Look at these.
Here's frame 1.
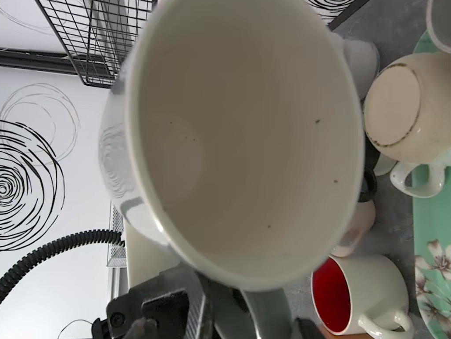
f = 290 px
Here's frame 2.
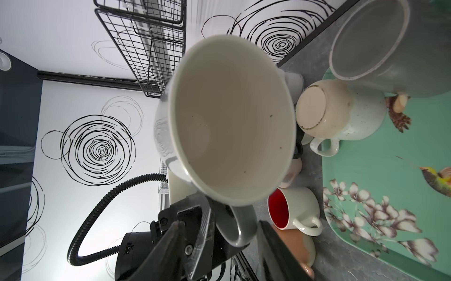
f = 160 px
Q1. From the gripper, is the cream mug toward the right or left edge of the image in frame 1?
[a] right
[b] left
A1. a

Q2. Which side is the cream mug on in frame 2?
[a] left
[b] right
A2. b

